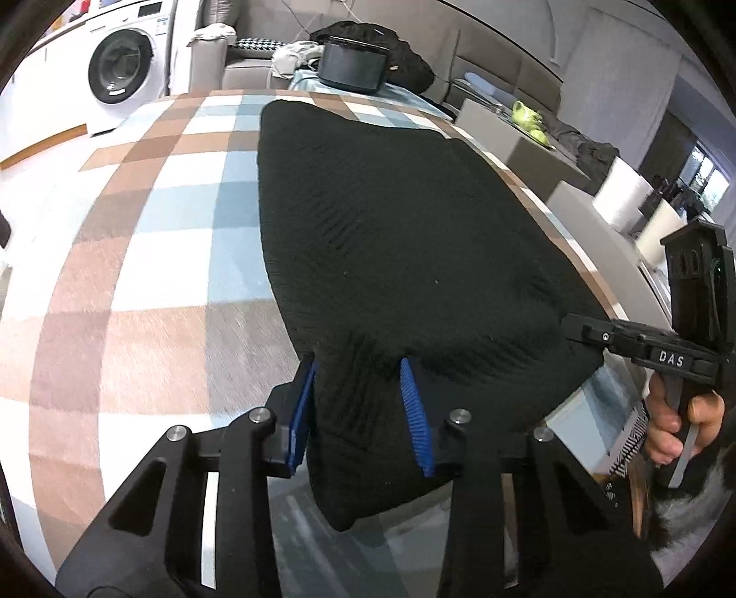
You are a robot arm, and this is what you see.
Along the camera's viewing axis, the surface at (576, 139) is 2.05 m out.
Along the camera's viewing axis, the surface at (433, 283) is 0.23 m out.
Along the camera's viewing axis, the surface at (477, 294) is 0.23 m out.
